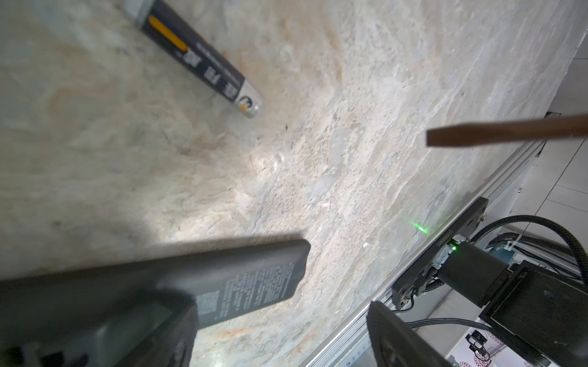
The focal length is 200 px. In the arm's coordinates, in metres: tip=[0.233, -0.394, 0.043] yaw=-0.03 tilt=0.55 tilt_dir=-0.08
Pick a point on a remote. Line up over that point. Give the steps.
Remote: pixel (242, 279)
Going straight down, the gripper lands at: (258, 275)
Error right in the image ≈ -0.009 m
Error up in the image ≈ 0.003 m
Image right, in the arm's axes = (cos(yaw), sin(yaw)) = (cos(-0.03), sin(-0.03)) = (1.000, -0.030)
Image up, in the arm's axes = (-sin(yaw), cos(yaw)) = (0.030, 1.000)
Move = error right * image right + error up * image up = -0.009 * (1.000, -0.030) + 0.003 * (0.030, 1.000) = (-0.009, 0.003) m
New position = tip + move = (0.233, -0.394) + (-0.009, 0.003) = (0.224, -0.391) m
Distance to move = sqrt((-0.009)^2 + 0.003^2) = 0.009 m
Already lined up (within 0.02 m)? 0.009 < 0.02, so yes
